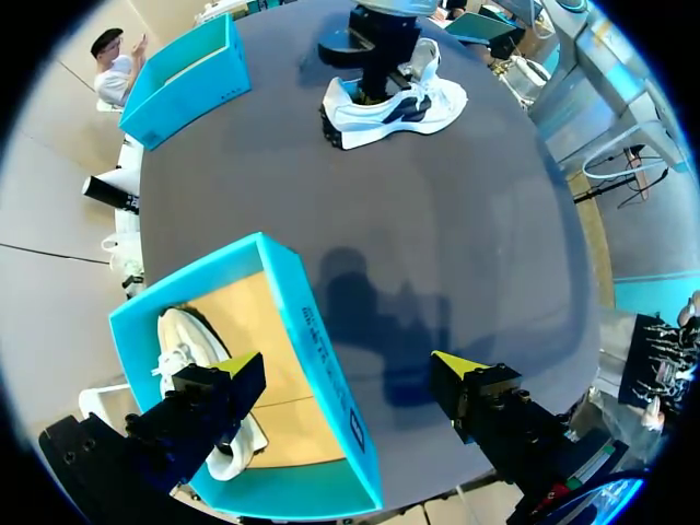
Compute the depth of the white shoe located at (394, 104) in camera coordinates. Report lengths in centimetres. The camera sees the white shoe located at (394, 104) at a depth of 27.5 cm.
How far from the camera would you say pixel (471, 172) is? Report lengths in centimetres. From the lens, pixel (471, 172) is about 35.1 cm away.
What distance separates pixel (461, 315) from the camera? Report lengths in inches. Seen from the camera, pixel (461, 315) lies at a depth of 13.0 in.
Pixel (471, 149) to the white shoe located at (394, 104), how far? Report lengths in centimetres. The segment joining pixel (471, 149) and the white shoe located at (394, 104) has a length of 18.7 cm.
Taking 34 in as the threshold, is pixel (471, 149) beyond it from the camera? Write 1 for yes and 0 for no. 0
